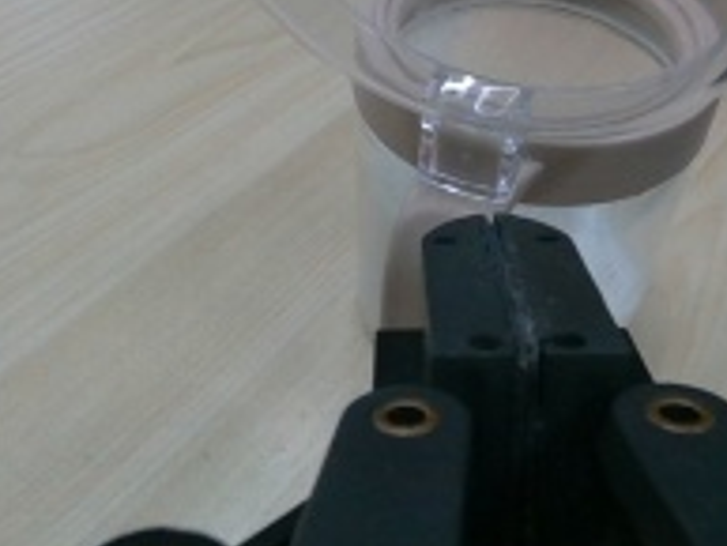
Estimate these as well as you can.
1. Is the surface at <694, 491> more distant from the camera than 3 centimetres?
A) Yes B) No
A
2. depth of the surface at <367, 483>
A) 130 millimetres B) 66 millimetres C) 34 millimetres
B
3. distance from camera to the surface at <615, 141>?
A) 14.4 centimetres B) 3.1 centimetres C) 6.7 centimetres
A
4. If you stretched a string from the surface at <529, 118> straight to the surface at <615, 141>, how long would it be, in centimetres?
1.9 centimetres
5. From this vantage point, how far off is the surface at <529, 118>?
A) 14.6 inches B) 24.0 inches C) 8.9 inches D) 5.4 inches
D
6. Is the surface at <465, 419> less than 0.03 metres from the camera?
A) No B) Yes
A
